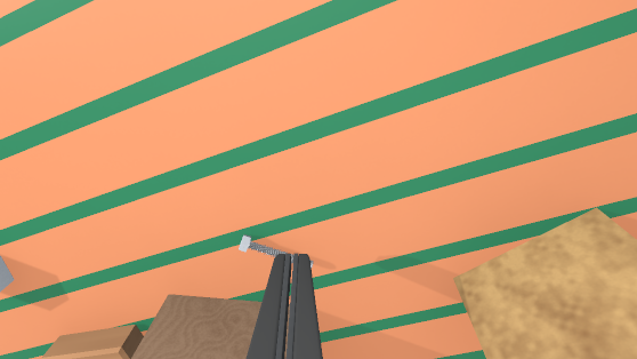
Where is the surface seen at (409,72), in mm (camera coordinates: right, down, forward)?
(23, -27, 86)

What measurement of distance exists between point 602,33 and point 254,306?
0.125 meters

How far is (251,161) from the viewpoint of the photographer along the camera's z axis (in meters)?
0.100

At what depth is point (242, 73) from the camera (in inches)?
3.47

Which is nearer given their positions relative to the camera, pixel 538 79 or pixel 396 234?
pixel 538 79

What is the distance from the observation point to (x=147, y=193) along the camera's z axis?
0.106 metres

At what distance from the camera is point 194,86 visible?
0.090 m

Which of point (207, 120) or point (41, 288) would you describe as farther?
point (41, 288)

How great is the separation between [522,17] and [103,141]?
113 millimetres

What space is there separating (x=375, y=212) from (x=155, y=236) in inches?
2.81

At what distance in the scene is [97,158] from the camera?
0.333 ft

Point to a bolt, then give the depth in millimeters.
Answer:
[261, 248], 110 millimeters

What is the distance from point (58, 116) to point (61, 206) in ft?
0.103

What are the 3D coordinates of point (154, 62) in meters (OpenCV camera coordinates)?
(-0.042, -0.030, 0.088)

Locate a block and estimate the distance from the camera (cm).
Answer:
[577,304], 8.5 cm

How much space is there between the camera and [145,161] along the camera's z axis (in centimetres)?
10.1

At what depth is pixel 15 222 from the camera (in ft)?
0.375

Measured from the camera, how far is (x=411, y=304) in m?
0.122
